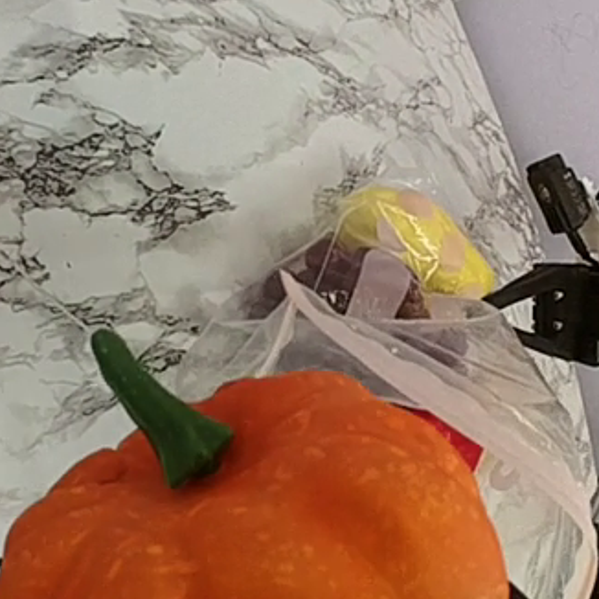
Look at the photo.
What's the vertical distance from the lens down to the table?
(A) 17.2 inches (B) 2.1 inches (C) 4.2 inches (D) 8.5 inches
(D)
